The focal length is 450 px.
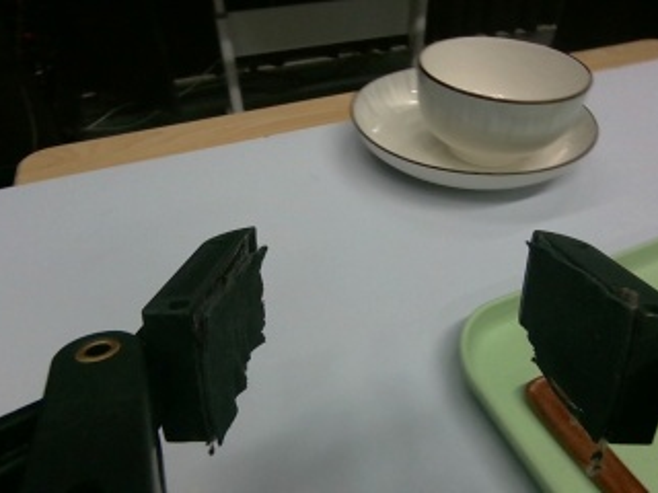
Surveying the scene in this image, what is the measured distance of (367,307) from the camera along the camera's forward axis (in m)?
0.236

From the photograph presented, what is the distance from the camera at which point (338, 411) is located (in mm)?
193

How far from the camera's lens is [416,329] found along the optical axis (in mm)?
224

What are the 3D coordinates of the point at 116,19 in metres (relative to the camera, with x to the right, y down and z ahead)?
(-0.727, -0.779, 1.558)

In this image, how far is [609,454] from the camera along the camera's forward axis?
16.8cm

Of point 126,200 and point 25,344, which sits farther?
point 126,200

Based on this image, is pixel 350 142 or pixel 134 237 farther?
pixel 350 142

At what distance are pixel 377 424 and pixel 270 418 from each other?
46 mm

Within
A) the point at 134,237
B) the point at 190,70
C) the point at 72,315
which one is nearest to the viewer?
the point at 72,315

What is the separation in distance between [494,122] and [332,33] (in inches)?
63.88

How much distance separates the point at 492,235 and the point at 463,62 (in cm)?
14.2

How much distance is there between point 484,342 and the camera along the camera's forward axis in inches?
8.32

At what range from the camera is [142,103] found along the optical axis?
179.7cm

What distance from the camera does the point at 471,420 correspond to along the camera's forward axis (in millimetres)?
186

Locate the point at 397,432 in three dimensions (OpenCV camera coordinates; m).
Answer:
(0.029, 0.078, 0.185)

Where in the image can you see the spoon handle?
(574, 432)

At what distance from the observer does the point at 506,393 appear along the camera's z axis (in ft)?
0.631

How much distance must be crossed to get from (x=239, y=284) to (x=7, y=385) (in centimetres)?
19.0
